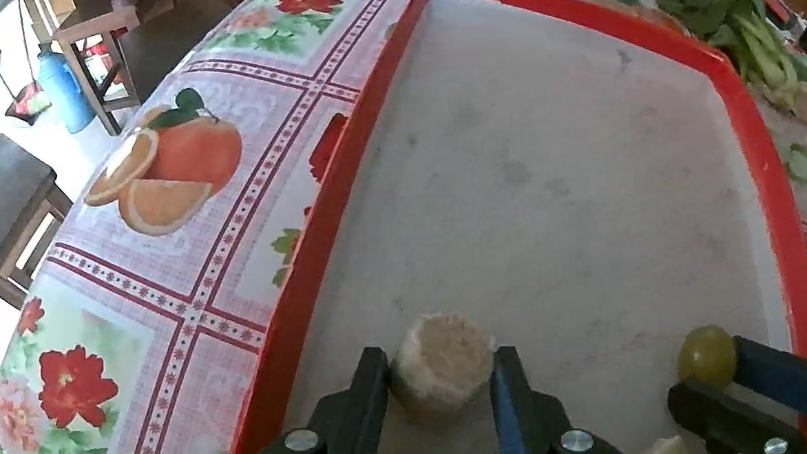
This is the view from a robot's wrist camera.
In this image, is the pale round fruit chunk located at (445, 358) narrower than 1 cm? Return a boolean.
false
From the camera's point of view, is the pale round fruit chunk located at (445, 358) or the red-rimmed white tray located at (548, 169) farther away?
red-rimmed white tray
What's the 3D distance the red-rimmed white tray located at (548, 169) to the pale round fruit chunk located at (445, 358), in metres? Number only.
0.106
